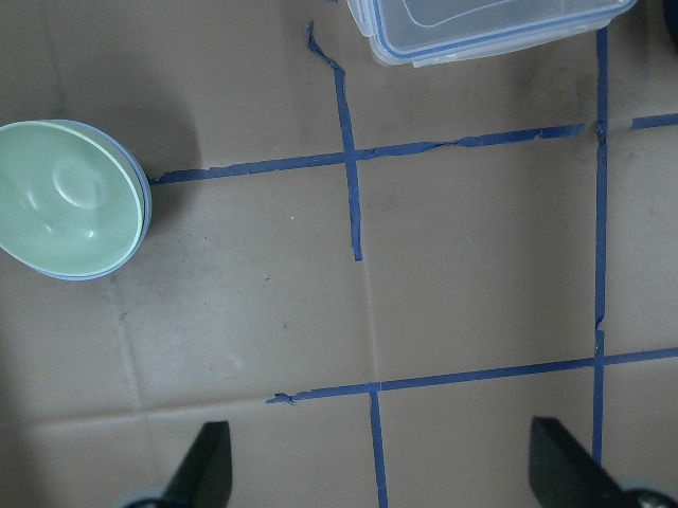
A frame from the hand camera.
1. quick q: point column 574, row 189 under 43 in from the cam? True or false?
true
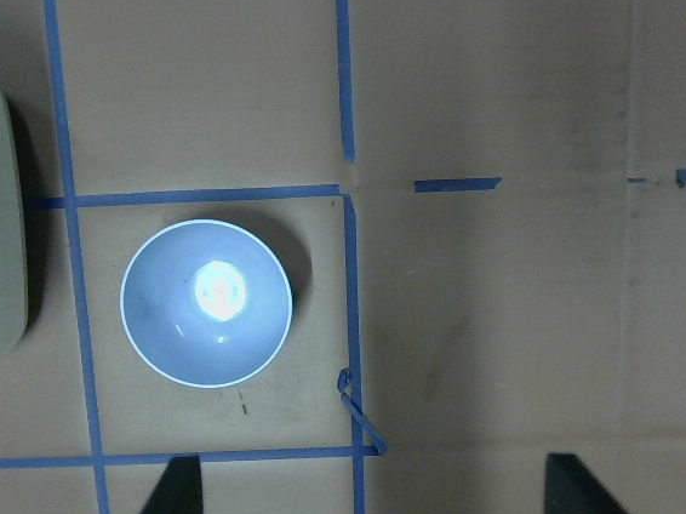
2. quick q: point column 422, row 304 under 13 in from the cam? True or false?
false
